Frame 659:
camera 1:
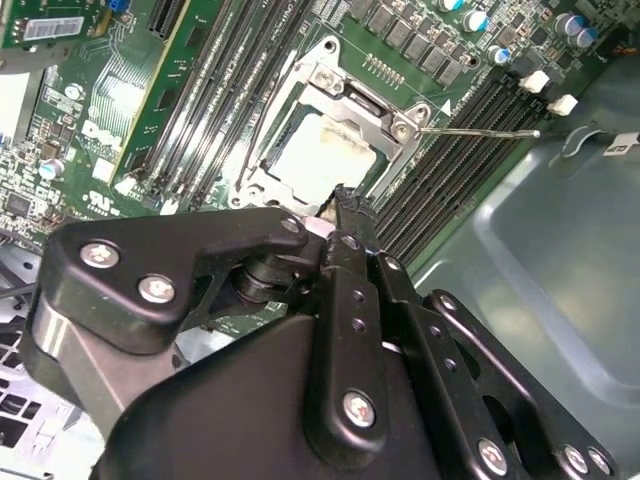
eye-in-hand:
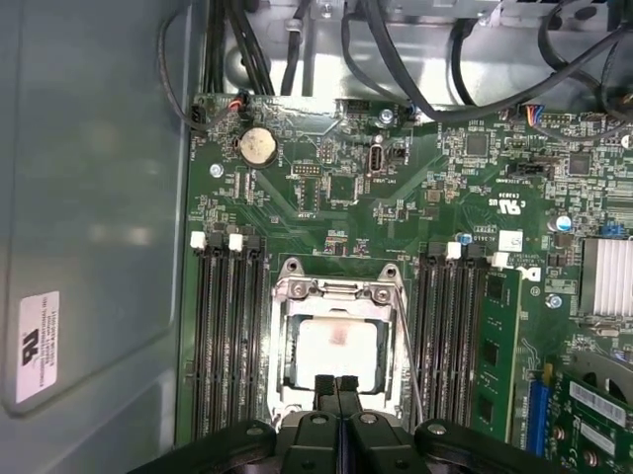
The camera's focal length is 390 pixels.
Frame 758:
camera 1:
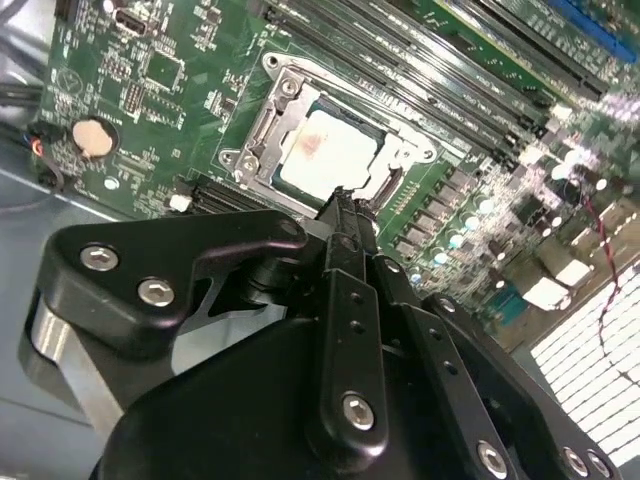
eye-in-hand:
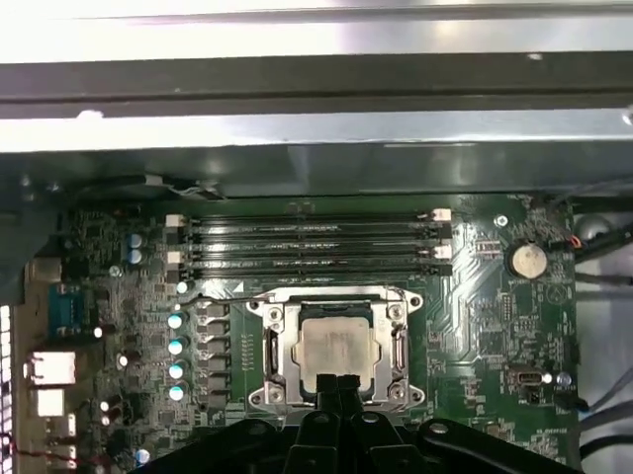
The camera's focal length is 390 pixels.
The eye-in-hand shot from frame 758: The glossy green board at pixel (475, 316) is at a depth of 23 centimetres.
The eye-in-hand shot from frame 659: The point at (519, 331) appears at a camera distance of 22 centimetres.
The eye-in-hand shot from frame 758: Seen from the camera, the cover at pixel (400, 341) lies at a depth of 22 centimetres.
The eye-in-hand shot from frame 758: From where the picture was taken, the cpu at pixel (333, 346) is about 22 centimetres away.
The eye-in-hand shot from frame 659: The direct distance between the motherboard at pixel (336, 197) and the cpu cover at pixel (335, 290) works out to 5 centimetres.
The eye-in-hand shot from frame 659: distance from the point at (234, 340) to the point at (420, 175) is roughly 14 centimetres
